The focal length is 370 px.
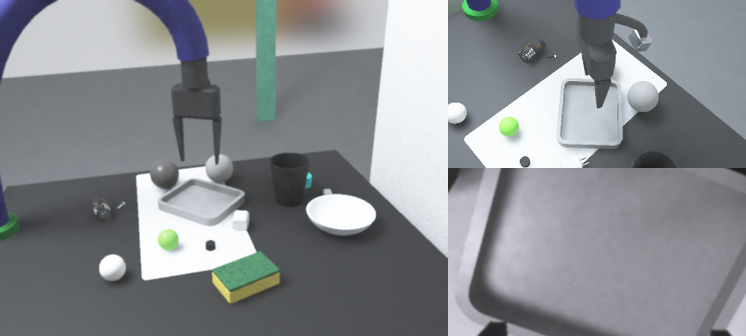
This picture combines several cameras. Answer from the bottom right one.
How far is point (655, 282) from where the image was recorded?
0.224 metres

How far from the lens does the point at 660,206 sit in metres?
0.209

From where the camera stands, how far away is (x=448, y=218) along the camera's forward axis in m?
0.223

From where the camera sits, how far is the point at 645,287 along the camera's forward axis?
226mm

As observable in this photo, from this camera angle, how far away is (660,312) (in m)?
0.230
